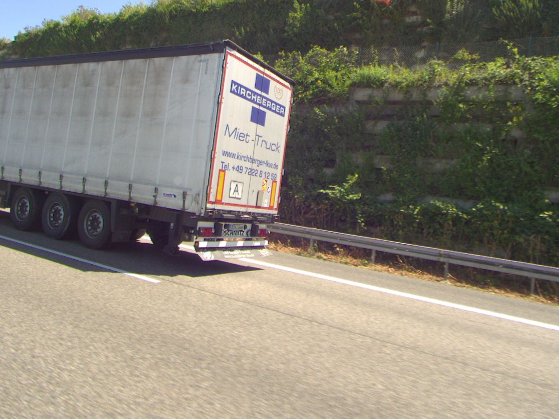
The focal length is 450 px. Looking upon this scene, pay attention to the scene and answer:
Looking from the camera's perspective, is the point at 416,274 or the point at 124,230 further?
the point at 416,274

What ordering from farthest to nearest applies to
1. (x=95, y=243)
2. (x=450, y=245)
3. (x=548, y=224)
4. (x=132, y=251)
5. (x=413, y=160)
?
(x=413, y=160)
(x=450, y=245)
(x=548, y=224)
(x=95, y=243)
(x=132, y=251)

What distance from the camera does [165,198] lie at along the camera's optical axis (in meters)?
8.32

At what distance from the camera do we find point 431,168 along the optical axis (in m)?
15.5

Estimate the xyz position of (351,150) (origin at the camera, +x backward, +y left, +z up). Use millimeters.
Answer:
(-17475, -2755, 2173)

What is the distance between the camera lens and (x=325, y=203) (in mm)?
16278

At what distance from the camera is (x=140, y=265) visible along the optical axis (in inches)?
328

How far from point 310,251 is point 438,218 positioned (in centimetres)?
411

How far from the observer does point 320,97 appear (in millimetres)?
9366

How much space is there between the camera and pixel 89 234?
9379 mm

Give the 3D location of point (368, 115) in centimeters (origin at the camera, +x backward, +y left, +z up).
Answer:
(-1697, -331, 340)

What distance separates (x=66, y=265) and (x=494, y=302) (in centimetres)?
843

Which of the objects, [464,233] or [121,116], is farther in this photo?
[464,233]

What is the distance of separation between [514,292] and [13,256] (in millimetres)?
12000

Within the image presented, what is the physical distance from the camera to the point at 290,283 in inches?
348

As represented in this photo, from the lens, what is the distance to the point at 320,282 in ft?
30.7

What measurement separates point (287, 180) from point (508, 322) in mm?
4449

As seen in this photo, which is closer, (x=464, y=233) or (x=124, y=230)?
(x=124, y=230)

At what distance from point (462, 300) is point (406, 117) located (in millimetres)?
8529

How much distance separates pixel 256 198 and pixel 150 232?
2345mm

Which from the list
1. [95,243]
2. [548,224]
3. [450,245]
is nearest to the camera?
[95,243]

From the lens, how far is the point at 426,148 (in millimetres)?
15760

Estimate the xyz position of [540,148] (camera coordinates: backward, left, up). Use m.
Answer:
(-14.05, -8.01, 1.82)
